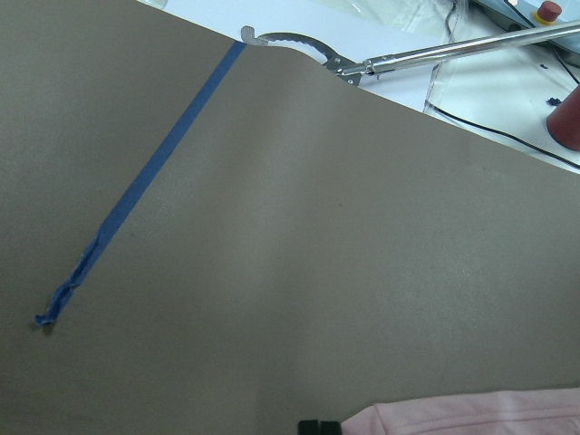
**What's the spatial distance between the spot at pixel (289, 386) and the spot at pixel (433, 62) in inches? Answer in a sentence.**
The distance from the spot at pixel (289, 386) to the spot at pixel (433, 62) is 17.1 inches.

**Quick one: depth of the spot at pixel (289, 303) in inches? Answer in a sentence.**
In camera coordinates, the spot at pixel (289, 303) has a depth of 9.4 inches.

**From the camera's viewpoint, is the spot at pixel (391, 107) closer in than the spot at pixel (433, 62)? (yes/no)**
Yes.

**Relative to the spot at pixel (294, 301), how far back does the spot at pixel (92, 23) sit in inches? Answer in a sentence.**
The spot at pixel (92, 23) sits deeper in the scene than the spot at pixel (294, 301), by 3.4 inches.

**Please compute the straight-line distance between the spot at pixel (391, 107) and the spot at pixel (294, 301). (in inches) Answer in a sentence.**
Measured point to point, the spot at pixel (391, 107) and the spot at pixel (294, 301) are 7.3 inches apart.

